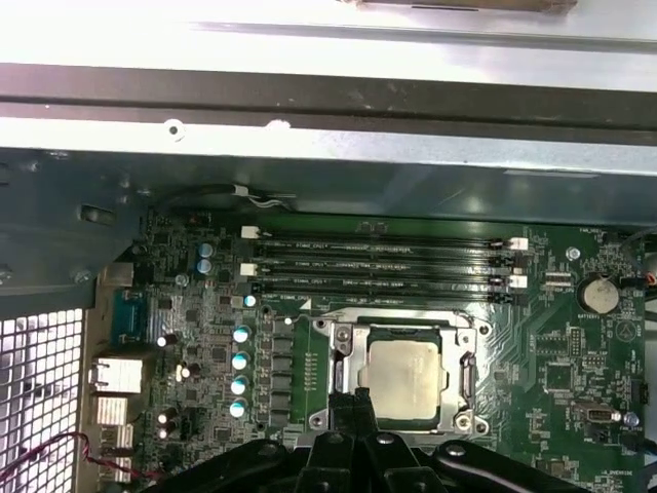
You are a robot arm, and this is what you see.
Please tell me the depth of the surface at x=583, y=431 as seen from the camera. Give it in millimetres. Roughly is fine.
The surface at x=583, y=431 sits about 233 mm away.
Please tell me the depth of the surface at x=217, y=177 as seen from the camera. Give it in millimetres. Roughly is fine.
The surface at x=217, y=177 sits about 170 mm away.
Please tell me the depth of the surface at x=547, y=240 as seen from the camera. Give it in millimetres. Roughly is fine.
The surface at x=547, y=240 sits about 238 mm away.
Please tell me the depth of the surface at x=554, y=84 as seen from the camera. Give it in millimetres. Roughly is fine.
The surface at x=554, y=84 sits about 269 mm away.
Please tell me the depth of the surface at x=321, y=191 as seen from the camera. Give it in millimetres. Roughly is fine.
The surface at x=321, y=191 sits about 184 mm away.
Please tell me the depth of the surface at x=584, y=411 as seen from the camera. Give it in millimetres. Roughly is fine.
The surface at x=584, y=411 sits about 225 mm away.
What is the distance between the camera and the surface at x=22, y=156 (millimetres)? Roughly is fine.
The depth is 112 mm.
